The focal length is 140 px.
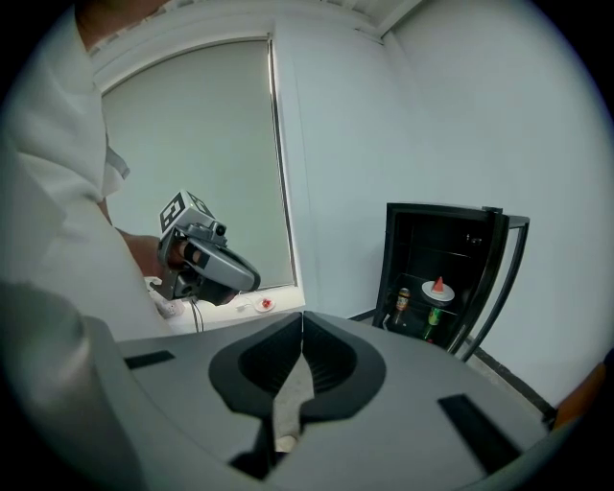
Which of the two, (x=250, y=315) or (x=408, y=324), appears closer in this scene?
(x=408, y=324)

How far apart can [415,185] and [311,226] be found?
0.90m

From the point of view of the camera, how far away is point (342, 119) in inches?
27.78

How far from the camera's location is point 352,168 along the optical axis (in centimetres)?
80.1

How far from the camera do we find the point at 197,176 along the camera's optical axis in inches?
27.93

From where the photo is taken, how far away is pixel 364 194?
86.0 cm

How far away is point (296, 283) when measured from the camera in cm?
107.3

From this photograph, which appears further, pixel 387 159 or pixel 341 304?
pixel 341 304

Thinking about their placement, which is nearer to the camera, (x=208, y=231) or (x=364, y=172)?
(x=208, y=231)

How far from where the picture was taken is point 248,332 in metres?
0.07

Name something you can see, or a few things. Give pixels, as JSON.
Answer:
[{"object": "plate", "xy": [446, 295]}]

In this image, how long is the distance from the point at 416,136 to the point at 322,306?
1.51m

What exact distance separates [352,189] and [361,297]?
817 millimetres

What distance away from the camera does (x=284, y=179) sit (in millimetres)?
822

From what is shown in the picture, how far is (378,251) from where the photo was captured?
3.275ft

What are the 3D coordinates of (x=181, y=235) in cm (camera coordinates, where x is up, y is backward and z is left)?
(1.2, -15.9, 16.9)

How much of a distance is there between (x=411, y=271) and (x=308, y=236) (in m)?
0.63

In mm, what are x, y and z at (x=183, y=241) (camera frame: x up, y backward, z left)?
(4, -164, 171)
